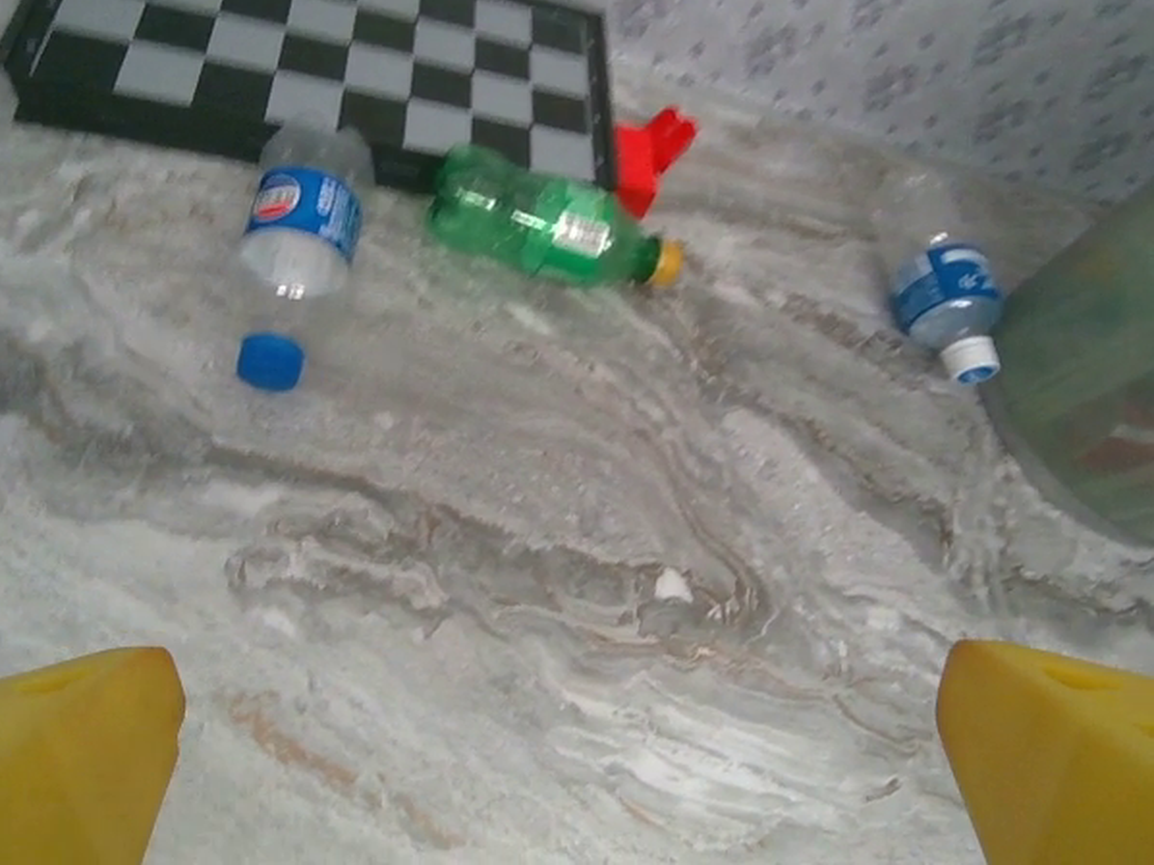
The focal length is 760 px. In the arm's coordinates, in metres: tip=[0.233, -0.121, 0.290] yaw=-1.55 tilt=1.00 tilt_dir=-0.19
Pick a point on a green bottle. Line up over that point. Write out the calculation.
Green bottle: at (547, 226)
Going straight down, the gripper lands at: (360, 792)
Offset right in the picture ≈ 0.065 m
Offset up in the picture ≈ 0.291 m
Picture right, in the arm's axes = (cos(yaw), sin(yaw)) = (cos(-1.55), sin(-1.55)) = (0.021, -1.000)
Picture up, in the arm's axes = (-sin(yaw), cos(yaw)) = (1.000, 0.021)
Move = offset right × picture right + offset up × picture up = 0.065 × (0.021, -1.000) + 0.291 × (1.000, 0.021) = (0.292, -0.059) m
Goal = tip + move = (0.233, -0.121) + (0.292, -0.059) = (0.525, -0.180) m
Length of the move = √(0.292² + (-0.059)²) = 0.298 m
Already lined up (within 0.02 m)? 0.298 ≥ 0.02, so no
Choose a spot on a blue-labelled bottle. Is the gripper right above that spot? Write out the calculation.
Blue-labelled bottle: at (302, 228)
Going straight down, the gripper lands at: (360, 792)
Offset right in the picture ≈ -0.066 m
Offset up in the picture ≈ 0.251 m
Picture right, in the arm's axes = (cos(yaw), sin(yaw)) = (cos(-1.55), sin(-1.55)) = (0.021, -1.000)
Picture up, in the arm's axes = (-sin(yaw), cos(yaw)) = (1.000, 0.021)
Move = offset right × picture right + offset up × picture up = -0.066 × (0.021, -1.000) + 0.251 × (1.000, 0.021) = (0.250, 0.071) m
Goal = tip + move = (0.233, -0.121) + (0.250, 0.071) = (0.483, -0.050) m
Length of the move = √(0.250² + 0.071²) = 0.260 m
Lined up (within 0.02 m)? 0.260 ≥ 0.02, so no
